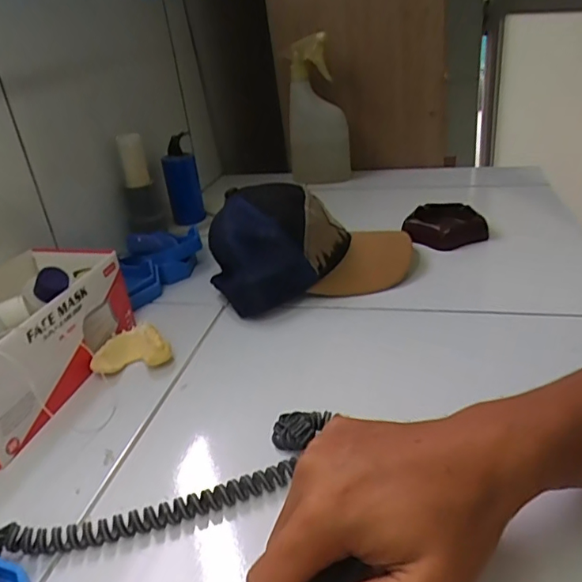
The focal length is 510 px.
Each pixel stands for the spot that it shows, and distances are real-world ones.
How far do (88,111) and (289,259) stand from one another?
35.7 cm

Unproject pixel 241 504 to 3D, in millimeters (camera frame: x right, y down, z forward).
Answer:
(-32, 138, 333)

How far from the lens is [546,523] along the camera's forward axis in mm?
295

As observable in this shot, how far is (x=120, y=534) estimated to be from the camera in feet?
1.032

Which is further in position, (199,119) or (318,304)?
(199,119)

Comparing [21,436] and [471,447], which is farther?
[21,436]

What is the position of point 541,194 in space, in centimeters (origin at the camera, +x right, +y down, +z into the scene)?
(44.2, -16.9, 90.8)

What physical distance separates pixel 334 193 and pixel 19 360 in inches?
25.79

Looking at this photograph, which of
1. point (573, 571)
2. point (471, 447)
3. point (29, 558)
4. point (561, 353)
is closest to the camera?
point (471, 447)

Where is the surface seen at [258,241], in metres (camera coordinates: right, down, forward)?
(-0.034, -0.051, 0.532)

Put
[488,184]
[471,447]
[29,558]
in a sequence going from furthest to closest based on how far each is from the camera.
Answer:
1. [488,184]
2. [29,558]
3. [471,447]

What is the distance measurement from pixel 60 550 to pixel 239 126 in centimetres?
87.9

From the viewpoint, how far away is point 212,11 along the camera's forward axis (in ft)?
2.992

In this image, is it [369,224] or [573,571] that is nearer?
[573,571]

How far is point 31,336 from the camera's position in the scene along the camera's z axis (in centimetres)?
40.0

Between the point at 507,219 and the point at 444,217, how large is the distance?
0.342 metres

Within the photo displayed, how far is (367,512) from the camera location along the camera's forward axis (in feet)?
0.747

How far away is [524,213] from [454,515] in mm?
889

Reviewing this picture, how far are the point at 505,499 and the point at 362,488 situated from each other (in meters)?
0.067

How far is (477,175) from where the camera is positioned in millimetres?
892

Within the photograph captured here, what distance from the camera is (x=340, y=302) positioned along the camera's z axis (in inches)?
21.53

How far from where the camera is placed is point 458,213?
2.330 feet

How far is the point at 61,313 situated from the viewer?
43.3cm
